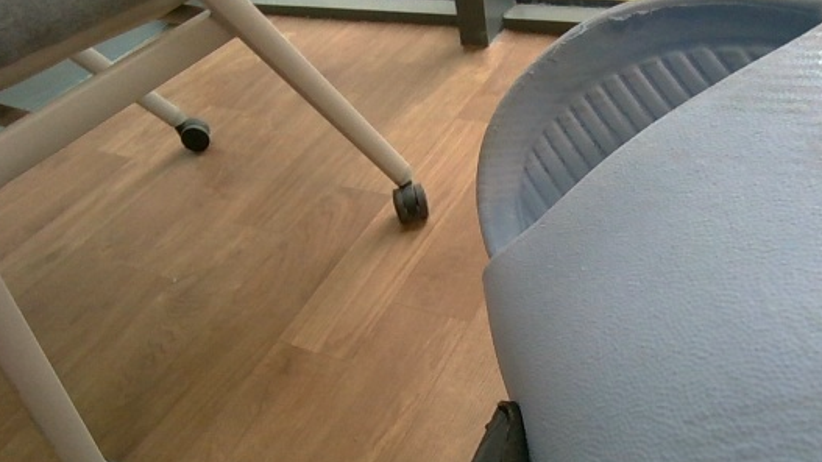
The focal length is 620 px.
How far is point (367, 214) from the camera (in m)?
0.94
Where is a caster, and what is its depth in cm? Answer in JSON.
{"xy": [412, 202], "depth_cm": 86.3}
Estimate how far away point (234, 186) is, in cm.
104.9
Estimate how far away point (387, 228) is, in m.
0.91
